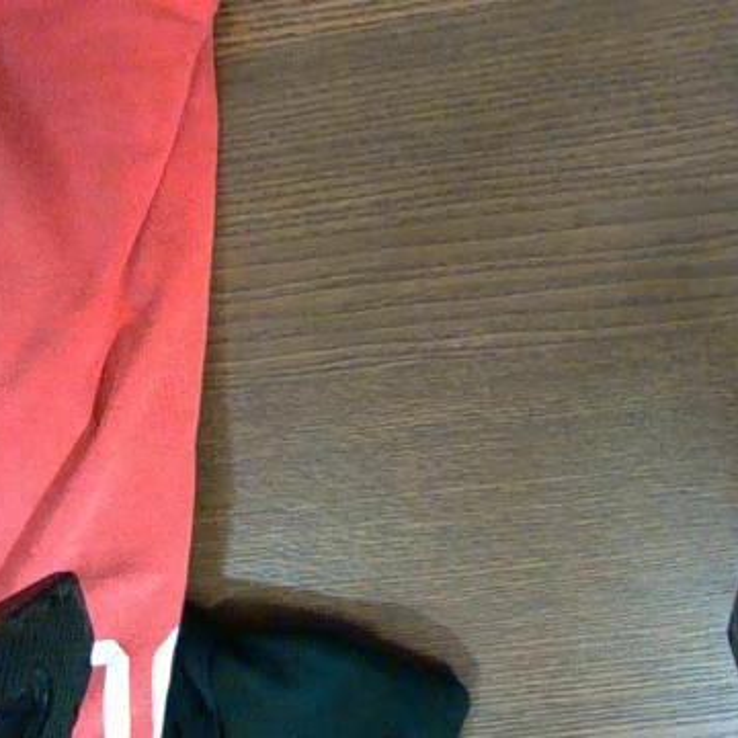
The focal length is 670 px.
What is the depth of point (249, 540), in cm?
23.2
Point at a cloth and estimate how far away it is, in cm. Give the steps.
Pixel: (283, 675)
Endpoints: (175, 671), (449, 671)
Span in pixels = 449 - 175 = 274 px
Actual span: about 9.4 cm
Distance = focal length * actual span / span in pixels = 670 * 9.4 / 274 = 23.0 cm
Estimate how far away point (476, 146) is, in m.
0.206
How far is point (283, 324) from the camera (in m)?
0.219
